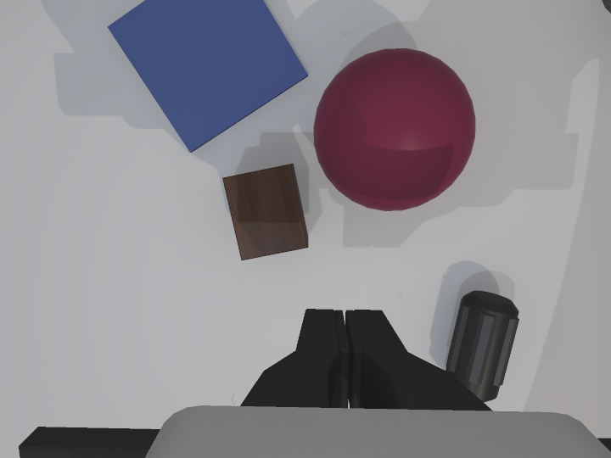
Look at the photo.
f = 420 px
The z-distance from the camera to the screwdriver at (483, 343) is 172 mm.
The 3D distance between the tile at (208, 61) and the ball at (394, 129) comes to 91 mm.
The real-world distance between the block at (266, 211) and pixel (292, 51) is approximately 68 mm.
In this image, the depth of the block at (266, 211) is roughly 162 mm.
